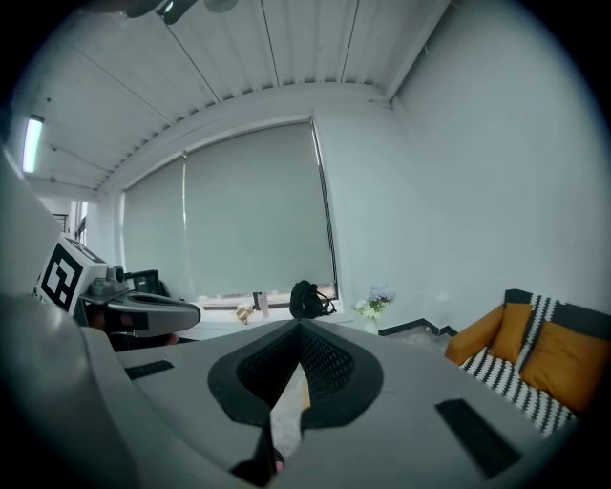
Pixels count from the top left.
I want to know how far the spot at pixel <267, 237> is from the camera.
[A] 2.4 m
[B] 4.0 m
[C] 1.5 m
[C] 1.5 m

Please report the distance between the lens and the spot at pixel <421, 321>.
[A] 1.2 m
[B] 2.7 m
[A] 1.2 m

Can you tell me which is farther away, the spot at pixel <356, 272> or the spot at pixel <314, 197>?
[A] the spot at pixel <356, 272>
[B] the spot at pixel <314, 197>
[B] the spot at pixel <314, 197>

